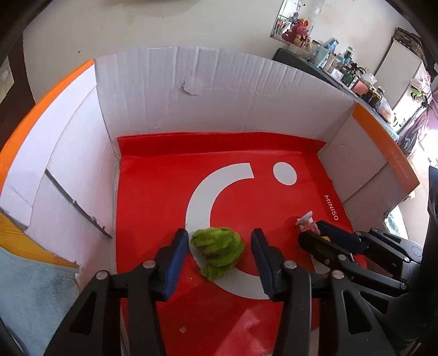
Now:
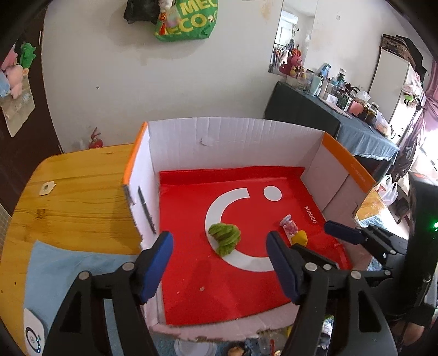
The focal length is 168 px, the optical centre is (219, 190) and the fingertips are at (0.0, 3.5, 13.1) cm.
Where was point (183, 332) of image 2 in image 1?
out of view
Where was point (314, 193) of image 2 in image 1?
[335, 178]
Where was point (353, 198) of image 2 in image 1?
[389, 195]
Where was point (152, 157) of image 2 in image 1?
[104, 116]
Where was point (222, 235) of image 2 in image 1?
[214, 251]
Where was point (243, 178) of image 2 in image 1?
[246, 148]
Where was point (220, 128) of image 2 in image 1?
[217, 67]
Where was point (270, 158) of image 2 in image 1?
[285, 123]
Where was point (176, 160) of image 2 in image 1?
[142, 117]
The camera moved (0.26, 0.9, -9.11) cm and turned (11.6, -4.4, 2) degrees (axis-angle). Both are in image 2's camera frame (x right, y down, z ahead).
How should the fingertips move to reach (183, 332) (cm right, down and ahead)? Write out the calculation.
In image 1: out of view, so can't triangulate
Estimated depth ≈ 11.3 cm
Right of the camera ≈ -3.4 cm
Down from the camera ≈ 13.4 cm
From the fingertips = (right, down, depth) - fingertips = (-3.4, 13.4, 11.3) - (0.0, 3.5, 13.1) = (-3.4, 9.9, -1.8) cm
Would the fingertips close on that exact spot? no
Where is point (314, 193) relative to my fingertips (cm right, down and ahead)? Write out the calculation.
In image 1: (335, 178)
Lens distortion: too large to triangulate
Estimated depth ≈ 27.5 cm
Right of the camera ≈ 17.5 cm
Down from the camera ≈ 0.7 cm
From the fingertips = (right, down, depth) - fingertips = (17.5, 0.7, 27.5) - (0.0, 3.5, 13.1) = (17.5, -2.8, 14.4) cm
Would the fingertips close on that exact spot? no
